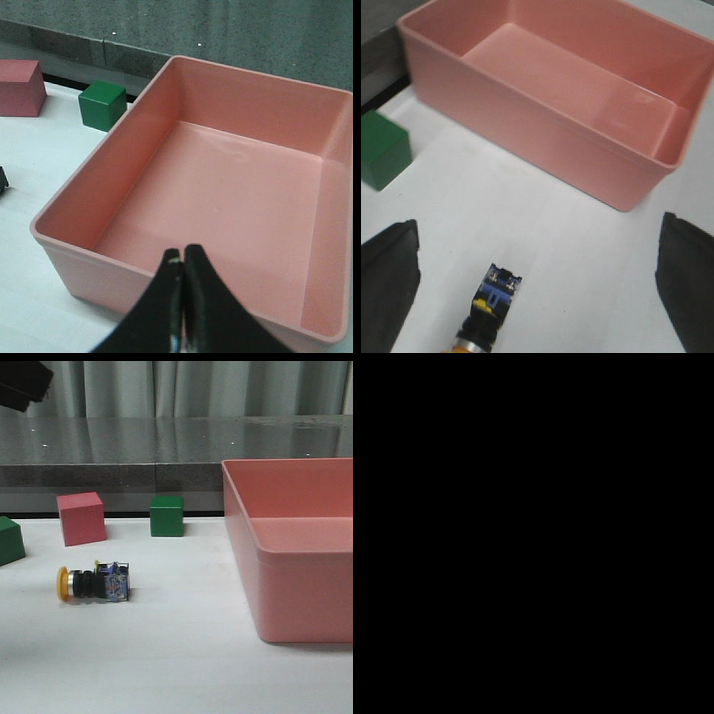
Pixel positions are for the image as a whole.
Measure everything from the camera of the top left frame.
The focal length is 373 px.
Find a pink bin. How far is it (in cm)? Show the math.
Pixel: (86, 266)
Edges: (81, 165), (351, 230)
Apparent size = √((351 - 81)² + (230 - 165)²) = 278 px
True size ≈ 23.7 cm
Depth = focal length · true size / apparent size = 373 · 23.7 / 278 = 31.8 cm
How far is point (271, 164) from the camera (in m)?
0.50
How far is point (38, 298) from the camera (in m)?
0.35
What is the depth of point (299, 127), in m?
0.50
